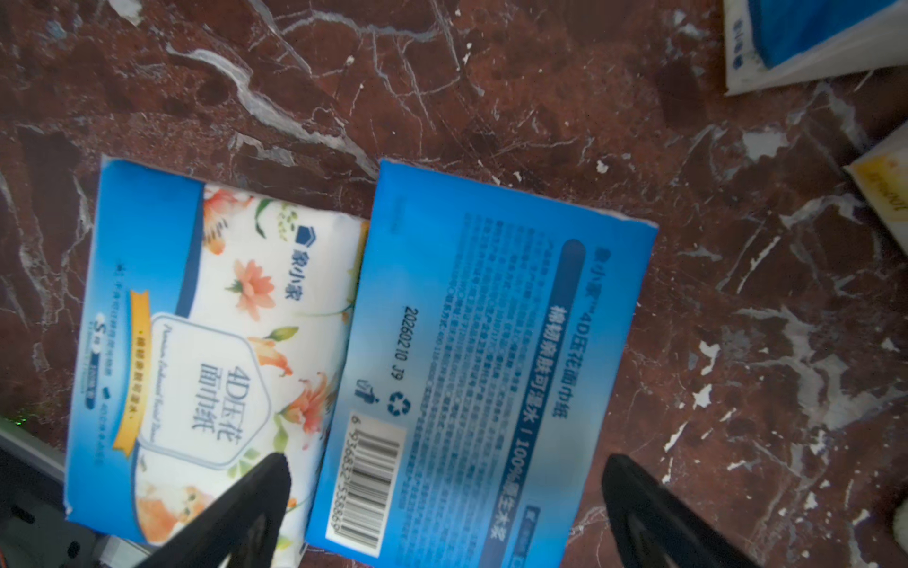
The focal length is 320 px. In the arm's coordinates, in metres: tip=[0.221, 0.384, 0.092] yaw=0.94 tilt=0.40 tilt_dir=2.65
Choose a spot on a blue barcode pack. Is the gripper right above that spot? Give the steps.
Blue barcode pack: at (490, 353)
Spot straight below the gripper: (446, 453)
Error right in the picture ~ 0.013 m
Error up in the picture ~ 0.031 m
Picture right, in the arm's axes = (cos(yaw), sin(yaw)) = (cos(0.94), sin(0.94)) = (0.590, 0.808)
Picture up, in the arm's axes = (-sin(yaw), cos(yaw)) = (-0.808, 0.590)
Move = error right * picture right + error up * picture up = 0.013 * (0.590, 0.808) + 0.031 * (-0.808, 0.590) = (-0.017, 0.029) m
New position = tip + move = (0.221, 0.384) + (-0.017, 0.029) = (0.204, 0.413) m
Length of the move = sqrt((-0.017)**2 + 0.029**2) = 0.034 m
Lined up (within 0.02 m)? 0.034 >= 0.02, so no
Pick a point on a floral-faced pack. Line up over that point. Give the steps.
Floral-faced pack: at (211, 344)
Spot straight below the gripper: (446, 453)
Error right in the picture ~ -0.076 m
Error up in the picture ~ 0.031 m
Picture right, in the arm's axes = (cos(yaw), sin(yaw)) = (cos(0.94), sin(0.94)) = (0.590, 0.808)
Picture up, in the arm's axes = (-sin(yaw), cos(yaw)) = (-0.808, 0.590)
Move = error right * picture right + error up * picture up = -0.076 * (0.590, 0.808) + 0.031 * (-0.808, 0.590) = (-0.070, -0.043) m
New position = tip + move = (0.221, 0.384) + (-0.070, -0.043) = (0.151, 0.341) m
Length of the move = sqrt((-0.070)**2 + (-0.043)**2) = 0.082 m
Already lined up (within 0.02 m)? 0.082 >= 0.02, so no
